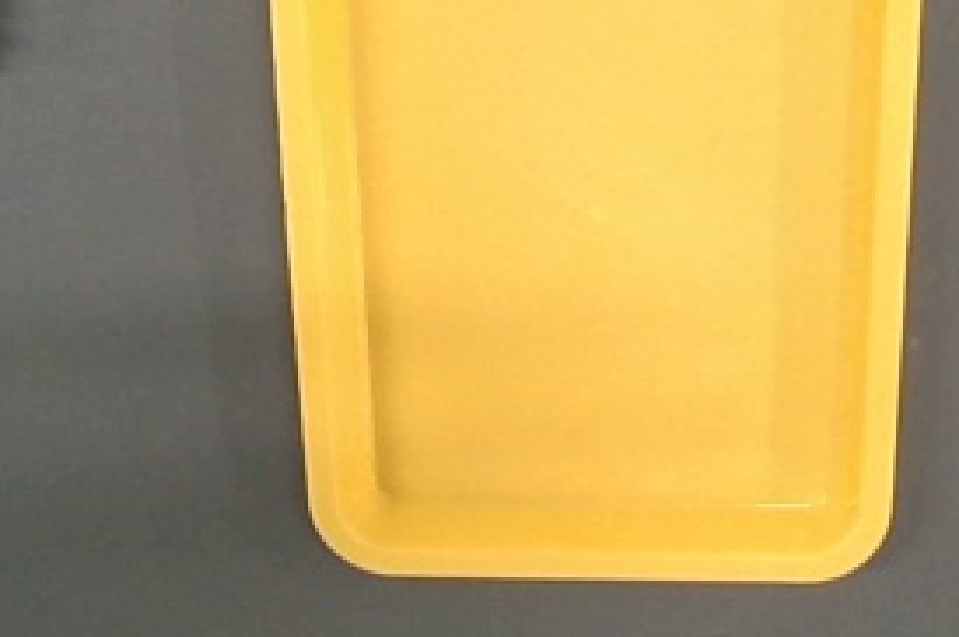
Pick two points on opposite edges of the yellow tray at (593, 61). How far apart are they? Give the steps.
True size ≈ 26.6 cm
Edge pixels: (285, 201), (908, 201)
Size in pixels = 908 - 285 = 623 px
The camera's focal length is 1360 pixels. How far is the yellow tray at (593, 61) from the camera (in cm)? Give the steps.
Distance = focal length * true size / size in pixels = 1360 * 26.6 / 623 = 58.1 cm
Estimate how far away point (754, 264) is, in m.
0.610
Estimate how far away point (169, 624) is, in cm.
67.2
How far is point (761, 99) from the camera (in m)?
0.589
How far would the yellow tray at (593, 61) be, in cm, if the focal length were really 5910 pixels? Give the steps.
Distance = focal length * true size / size in pixels = 5910 * 26.6 / 623 = 252.3 cm
